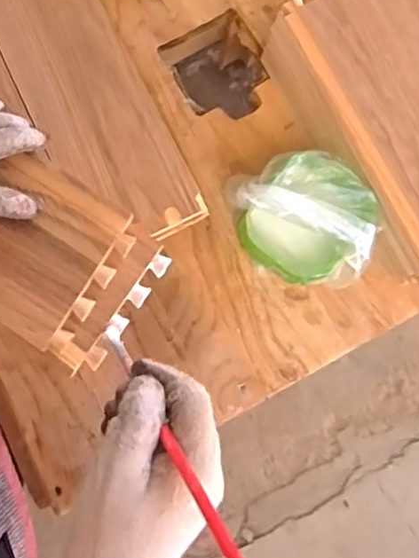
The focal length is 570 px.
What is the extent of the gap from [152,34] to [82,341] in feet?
1.049

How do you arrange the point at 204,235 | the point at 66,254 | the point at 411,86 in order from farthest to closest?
the point at 204,235 → the point at 411,86 → the point at 66,254

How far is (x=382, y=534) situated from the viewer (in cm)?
137.3

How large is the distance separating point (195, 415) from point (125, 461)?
0.047m

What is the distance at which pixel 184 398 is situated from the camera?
1.136 feet

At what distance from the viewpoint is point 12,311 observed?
396 mm

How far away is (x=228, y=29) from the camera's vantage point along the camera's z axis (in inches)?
46.02

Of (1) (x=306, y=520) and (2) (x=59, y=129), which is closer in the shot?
(2) (x=59, y=129)

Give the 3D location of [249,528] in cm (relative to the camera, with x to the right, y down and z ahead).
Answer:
(6.9, 50.9, 134.0)

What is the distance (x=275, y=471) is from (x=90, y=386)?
911 mm

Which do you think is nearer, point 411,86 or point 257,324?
point 411,86

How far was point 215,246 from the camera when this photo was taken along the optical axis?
0.530 meters

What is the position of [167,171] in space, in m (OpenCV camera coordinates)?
(-0.034, -0.085, 0.439)

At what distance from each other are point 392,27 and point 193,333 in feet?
1.010

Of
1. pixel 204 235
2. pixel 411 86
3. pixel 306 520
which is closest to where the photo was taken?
pixel 411 86

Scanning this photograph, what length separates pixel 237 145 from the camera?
540 millimetres

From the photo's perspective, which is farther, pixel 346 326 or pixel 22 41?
pixel 346 326

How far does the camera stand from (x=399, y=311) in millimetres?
544

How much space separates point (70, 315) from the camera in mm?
411

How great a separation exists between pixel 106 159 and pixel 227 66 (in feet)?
3.435

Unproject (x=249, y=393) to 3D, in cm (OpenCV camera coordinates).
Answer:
(3.1, 9.4, 53.0)

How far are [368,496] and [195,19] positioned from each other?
1139 mm

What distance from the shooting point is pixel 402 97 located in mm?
458
